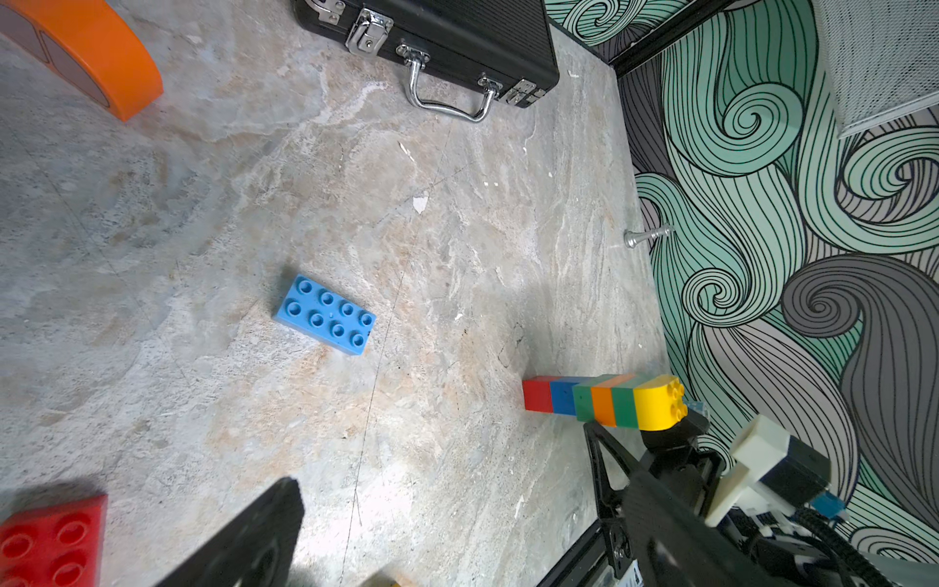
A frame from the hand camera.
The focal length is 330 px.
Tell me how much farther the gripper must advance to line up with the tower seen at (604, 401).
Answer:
Roughly 16.3 centimetres.
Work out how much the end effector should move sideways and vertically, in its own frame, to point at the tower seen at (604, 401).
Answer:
Shift 12.7 centimetres to the right and 12.3 centimetres down.
